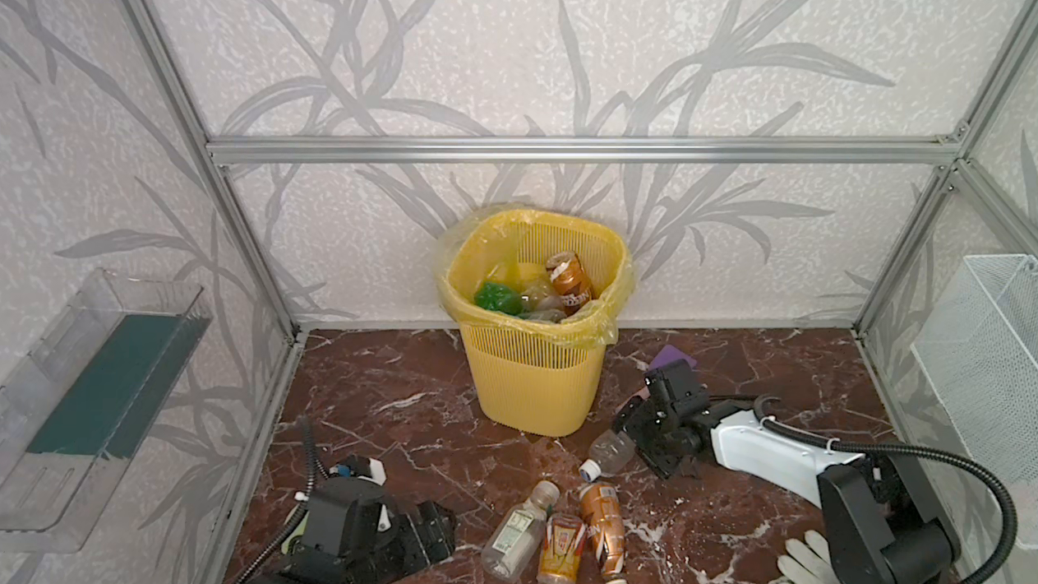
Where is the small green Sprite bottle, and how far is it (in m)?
(499, 297), 1.002 m
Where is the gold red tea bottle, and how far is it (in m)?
(561, 544), 0.880 m
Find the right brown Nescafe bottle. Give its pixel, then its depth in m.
(572, 285), 1.010 m
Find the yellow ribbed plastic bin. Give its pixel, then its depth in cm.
(546, 372), 90.4 cm
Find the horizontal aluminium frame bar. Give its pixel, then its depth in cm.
(225, 150), 96.3 cm
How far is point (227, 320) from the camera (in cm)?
107.5
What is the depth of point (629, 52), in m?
0.881
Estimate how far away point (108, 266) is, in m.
0.780
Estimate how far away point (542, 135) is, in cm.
97.7
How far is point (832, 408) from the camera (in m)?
1.119
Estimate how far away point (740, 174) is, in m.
1.039
